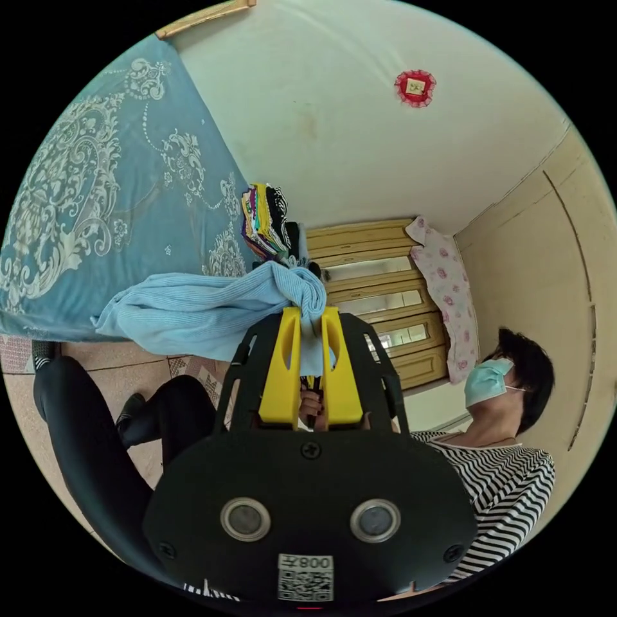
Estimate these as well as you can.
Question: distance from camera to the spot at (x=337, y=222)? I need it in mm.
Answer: The spot at (x=337, y=222) sits 1806 millimetres from the camera.

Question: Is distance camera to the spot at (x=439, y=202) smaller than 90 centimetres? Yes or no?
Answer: No.

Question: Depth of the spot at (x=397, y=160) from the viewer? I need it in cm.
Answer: The depth of the spot at (x=397, y=160) is 99.2 centimetres.

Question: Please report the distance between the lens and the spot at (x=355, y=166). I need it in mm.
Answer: The camera is separated from the spot at (x=355, y=166) by 1068 millimetres.

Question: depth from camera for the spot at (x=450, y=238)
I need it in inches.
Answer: The spot at (x=450, y=238) has a depth from the camera of 91.3 inches.

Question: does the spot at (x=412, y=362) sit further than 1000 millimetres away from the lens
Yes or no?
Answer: Yes.

